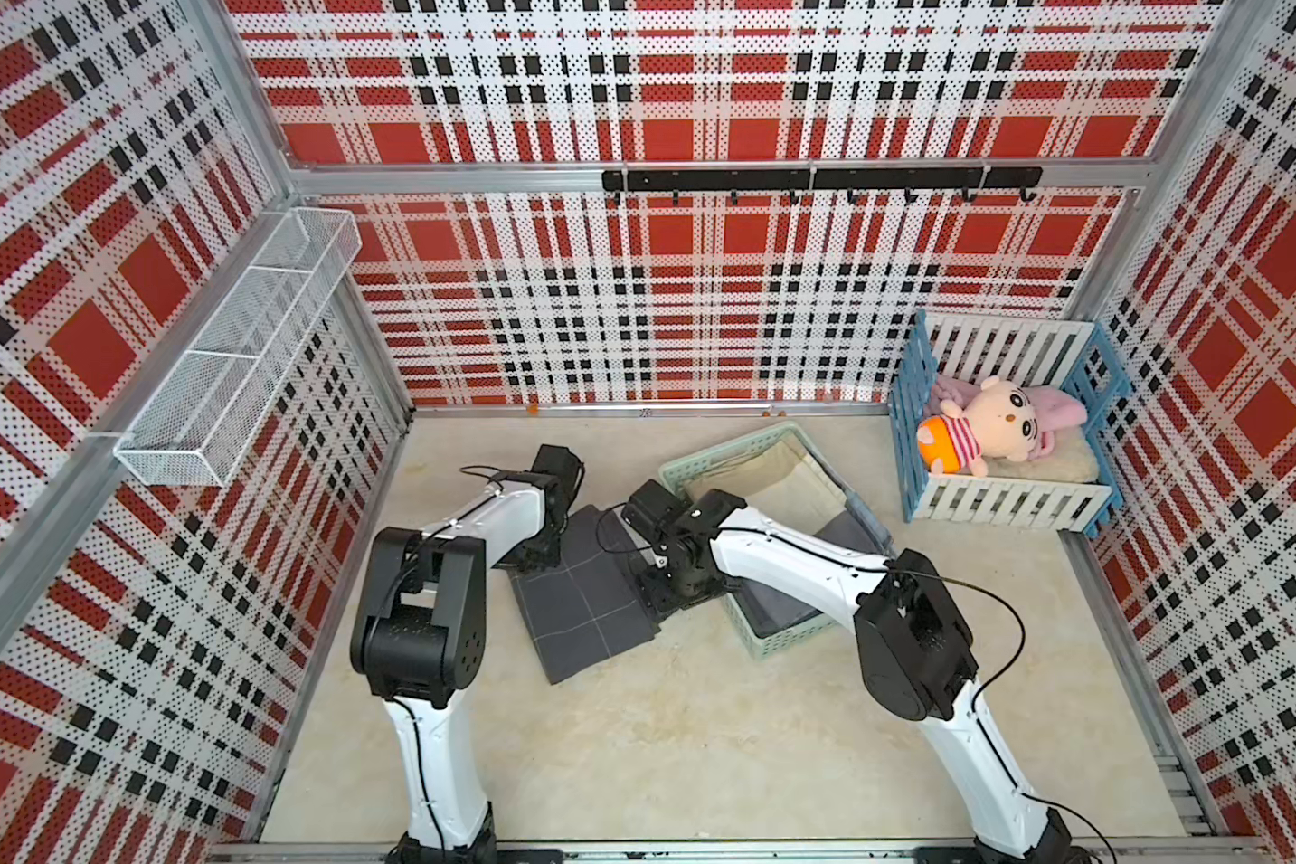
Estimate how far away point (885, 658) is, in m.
0.543
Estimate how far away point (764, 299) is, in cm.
112.6
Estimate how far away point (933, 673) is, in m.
0.571
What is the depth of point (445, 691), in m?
0.548
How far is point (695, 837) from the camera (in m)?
0.787
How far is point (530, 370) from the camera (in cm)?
124.0
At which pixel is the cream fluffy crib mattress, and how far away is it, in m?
(1071, 456), 1.049 m
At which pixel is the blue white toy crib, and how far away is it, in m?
(1080, 354), 1.113 m
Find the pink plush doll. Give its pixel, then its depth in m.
(976, 422), 0.987 m
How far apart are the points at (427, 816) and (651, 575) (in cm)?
36.0
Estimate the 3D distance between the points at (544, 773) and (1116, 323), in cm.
107.1
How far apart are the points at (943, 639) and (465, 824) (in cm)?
48.3
